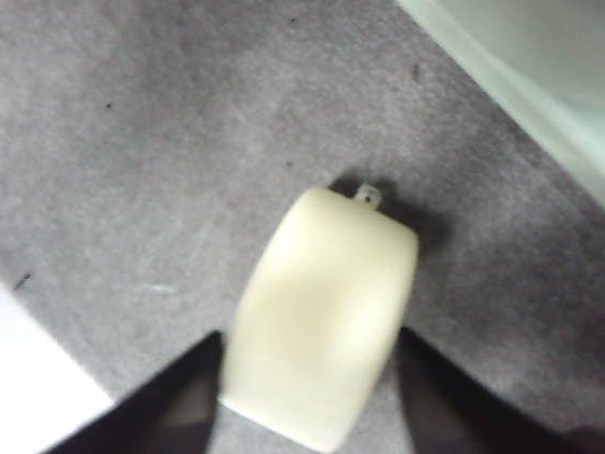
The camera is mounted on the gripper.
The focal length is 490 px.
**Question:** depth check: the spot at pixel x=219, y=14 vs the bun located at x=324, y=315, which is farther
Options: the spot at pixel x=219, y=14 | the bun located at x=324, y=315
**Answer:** the spot at pixel x=219, y=14

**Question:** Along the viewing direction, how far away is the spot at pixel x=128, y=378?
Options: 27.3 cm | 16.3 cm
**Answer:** 16.3 cm

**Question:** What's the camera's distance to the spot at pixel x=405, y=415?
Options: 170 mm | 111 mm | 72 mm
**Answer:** 111 mm

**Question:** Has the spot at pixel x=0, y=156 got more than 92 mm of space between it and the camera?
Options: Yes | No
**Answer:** Yes

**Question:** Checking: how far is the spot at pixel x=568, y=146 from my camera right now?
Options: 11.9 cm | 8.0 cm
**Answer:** 11.9 cm

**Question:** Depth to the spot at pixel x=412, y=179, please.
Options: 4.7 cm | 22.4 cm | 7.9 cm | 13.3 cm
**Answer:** 13.3 cm

